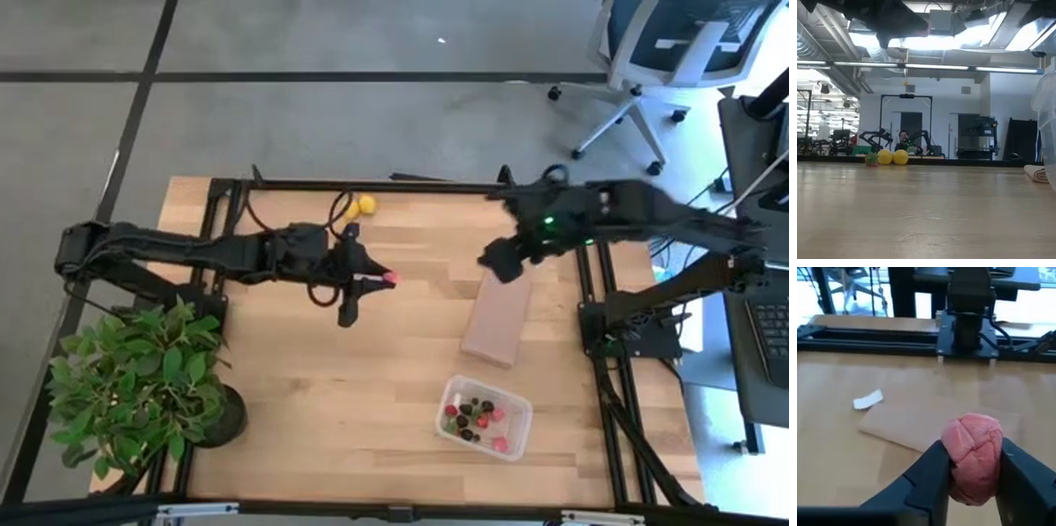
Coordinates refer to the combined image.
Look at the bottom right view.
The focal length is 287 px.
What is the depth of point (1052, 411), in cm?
48.5
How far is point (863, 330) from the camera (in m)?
0.65
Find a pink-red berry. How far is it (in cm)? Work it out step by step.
Location: (972, 457)
Endpoints: (966, 504), (973, 413)
Size in pixels = √((973 - 966)² + (504 - 413)²) = 91 px
Real size ≈ 3.3 cm
Depth = focal length × real size / size in pixels = 287 × 3.3 / 91 = 10.4 cm
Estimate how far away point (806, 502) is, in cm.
35.0
